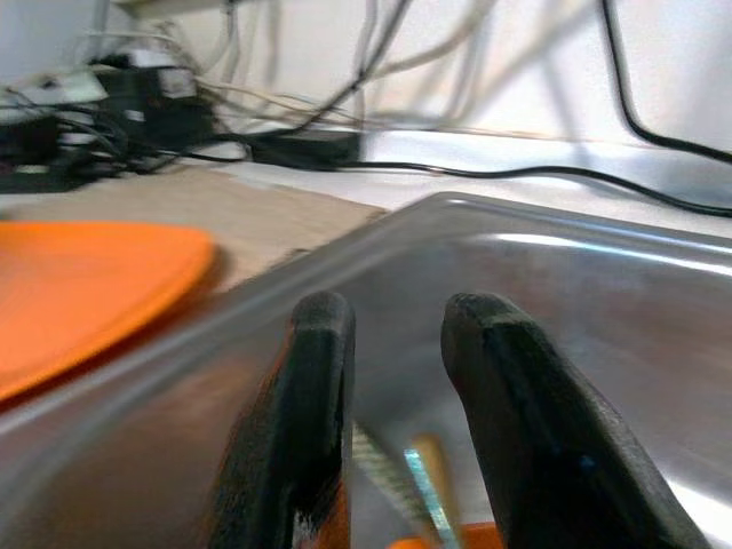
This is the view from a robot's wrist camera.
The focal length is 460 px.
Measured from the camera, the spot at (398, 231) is 13.2 inches away.
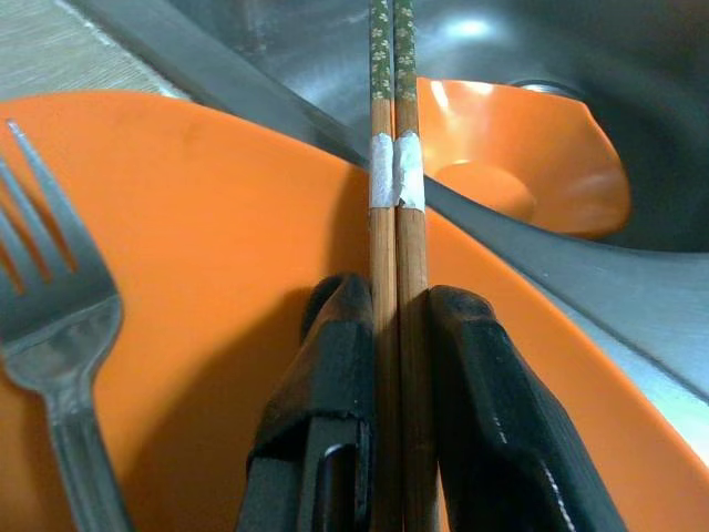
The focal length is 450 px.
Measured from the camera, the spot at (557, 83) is 19.9 inches away.
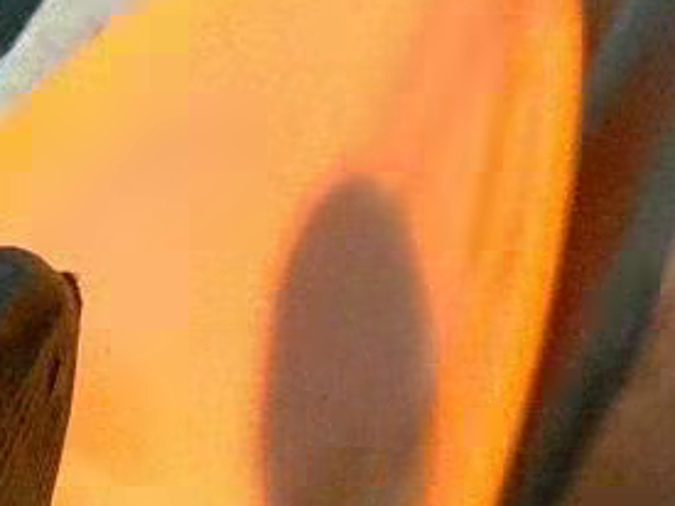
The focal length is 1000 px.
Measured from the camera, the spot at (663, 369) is 4.4 inches away.
